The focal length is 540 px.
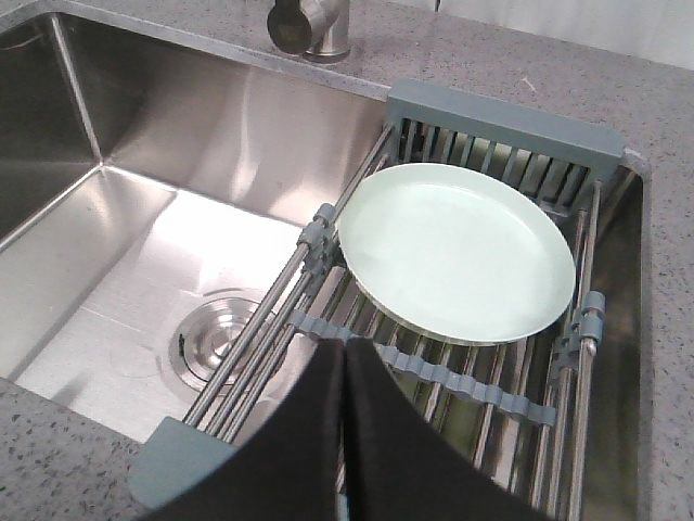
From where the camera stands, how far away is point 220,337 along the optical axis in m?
0.515

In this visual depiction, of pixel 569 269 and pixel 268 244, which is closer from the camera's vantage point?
pixel 569 269

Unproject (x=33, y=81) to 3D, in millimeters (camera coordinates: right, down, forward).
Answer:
(-318, -166, 552)

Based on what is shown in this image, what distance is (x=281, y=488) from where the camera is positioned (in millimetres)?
63

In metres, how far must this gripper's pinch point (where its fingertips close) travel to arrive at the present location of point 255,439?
0.046

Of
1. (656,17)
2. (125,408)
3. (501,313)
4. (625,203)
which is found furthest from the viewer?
(656,17)

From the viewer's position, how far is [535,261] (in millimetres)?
417

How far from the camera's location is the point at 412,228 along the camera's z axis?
0.437 meters

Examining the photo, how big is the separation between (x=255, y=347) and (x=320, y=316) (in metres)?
0.065

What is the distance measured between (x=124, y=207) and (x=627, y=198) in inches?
20.48

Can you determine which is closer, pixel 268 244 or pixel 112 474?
pixel 112 474

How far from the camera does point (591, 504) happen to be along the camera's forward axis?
0.272 metres

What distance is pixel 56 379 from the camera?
480 mm

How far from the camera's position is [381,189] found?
44.9cm

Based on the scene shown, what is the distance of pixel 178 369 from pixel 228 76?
0.280 metres

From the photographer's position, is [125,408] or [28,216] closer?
[125,408]

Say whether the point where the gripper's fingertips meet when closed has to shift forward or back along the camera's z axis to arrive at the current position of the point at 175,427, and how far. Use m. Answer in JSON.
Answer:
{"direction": "forward", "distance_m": 0.120}

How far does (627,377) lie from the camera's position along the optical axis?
0.992ft

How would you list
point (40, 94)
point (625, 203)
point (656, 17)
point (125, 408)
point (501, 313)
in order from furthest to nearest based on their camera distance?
1. point (40, 94)
2. point (656, 17)
3. point (125, 408)
4. point (625, 203)
5. point (501, 313)

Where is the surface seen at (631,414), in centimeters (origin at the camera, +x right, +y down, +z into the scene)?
(15.1, 8.9, 28.3)

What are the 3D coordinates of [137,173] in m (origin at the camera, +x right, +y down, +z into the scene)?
(-0.254, -0.087, 0.659)

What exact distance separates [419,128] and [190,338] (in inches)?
11.41

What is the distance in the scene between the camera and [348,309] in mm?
393

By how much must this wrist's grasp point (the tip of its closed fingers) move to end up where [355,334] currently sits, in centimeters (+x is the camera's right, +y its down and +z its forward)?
(0.7, 3.2, 24.5)

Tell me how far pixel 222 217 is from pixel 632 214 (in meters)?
0.423

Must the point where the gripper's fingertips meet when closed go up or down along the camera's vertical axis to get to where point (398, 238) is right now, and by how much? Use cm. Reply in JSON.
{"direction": "up", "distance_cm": 3.4}
